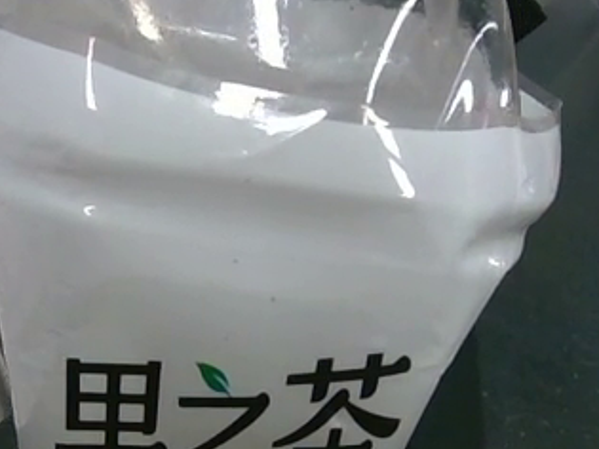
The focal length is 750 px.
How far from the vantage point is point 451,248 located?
79 millimetres

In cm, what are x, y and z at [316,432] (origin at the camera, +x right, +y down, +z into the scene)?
(0.2, 2.4, 8.3)

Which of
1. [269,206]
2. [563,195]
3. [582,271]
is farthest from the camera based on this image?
[563,195]

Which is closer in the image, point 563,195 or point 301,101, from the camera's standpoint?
point 301,101

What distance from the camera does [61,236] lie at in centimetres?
7.5

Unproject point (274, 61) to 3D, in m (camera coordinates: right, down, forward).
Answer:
(-0.003, -0.016, 0.078)

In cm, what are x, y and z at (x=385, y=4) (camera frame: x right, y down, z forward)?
(0.9, -2.3, 8.3)

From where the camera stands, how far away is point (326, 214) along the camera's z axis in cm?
7.5

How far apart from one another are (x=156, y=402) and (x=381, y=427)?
2.6 cm

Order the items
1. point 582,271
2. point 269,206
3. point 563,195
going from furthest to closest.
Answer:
1. point 563,195
2. point 582,271
3. point 269,206

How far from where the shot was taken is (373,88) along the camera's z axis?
0.258 ft

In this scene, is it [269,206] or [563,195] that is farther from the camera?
[563,195]

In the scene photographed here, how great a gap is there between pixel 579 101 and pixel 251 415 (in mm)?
622

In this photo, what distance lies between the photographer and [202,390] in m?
0.080

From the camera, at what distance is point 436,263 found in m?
0.079

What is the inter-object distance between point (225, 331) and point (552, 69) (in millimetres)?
632

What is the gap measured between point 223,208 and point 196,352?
1.6 cm

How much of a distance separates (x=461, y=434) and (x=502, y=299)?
106 mm

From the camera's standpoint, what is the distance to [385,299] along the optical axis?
7.9 centimetres

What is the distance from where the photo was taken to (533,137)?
86 mm

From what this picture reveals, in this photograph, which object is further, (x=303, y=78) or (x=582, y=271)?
(x=582, y=271)

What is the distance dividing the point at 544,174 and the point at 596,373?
446 mm

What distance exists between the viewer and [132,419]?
0.267 feet
